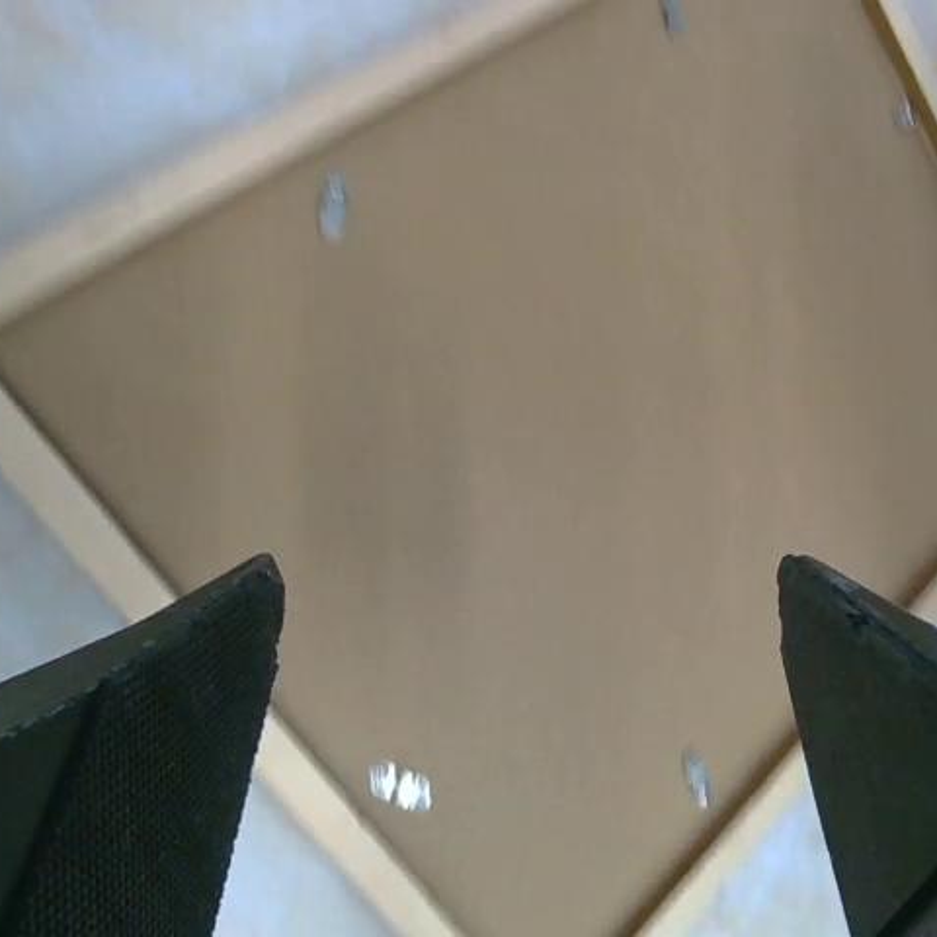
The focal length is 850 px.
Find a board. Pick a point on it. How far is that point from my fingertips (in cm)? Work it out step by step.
Where the fingertips would meet: pixel (531, 578), depth ≈ 14.9 cm
Board: pixel (641, 352), depth ≈ 34.5 cm
Forward = object depth - fingertip depth = 34.5 - 14.9 = 19.6 cm
Right of the fingertips ≈ 4.5 cm
Down from the fingertips ≈ -6.7 cm
Distance = sqrt(forward^2 + right^2 + down^2) = sqrt(19.6^2 + 4.5^2 + (-6.7)^2) = 21.2 cm
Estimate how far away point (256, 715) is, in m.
0.133
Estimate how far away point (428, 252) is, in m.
0.306
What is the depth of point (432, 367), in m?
0.305
